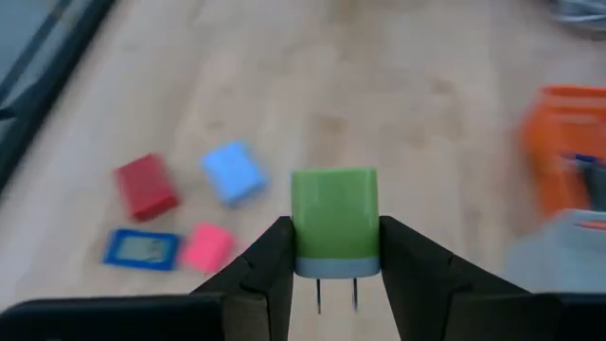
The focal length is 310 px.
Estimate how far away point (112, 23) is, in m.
0.418
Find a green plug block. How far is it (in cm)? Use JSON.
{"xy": [335, 207], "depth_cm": 9.5}
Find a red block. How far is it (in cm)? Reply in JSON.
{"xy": [150, 198], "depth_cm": 29.3}
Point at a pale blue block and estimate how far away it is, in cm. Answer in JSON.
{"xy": [234, 174], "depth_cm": 30.6}
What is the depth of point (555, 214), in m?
0.296
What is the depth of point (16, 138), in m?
0.334
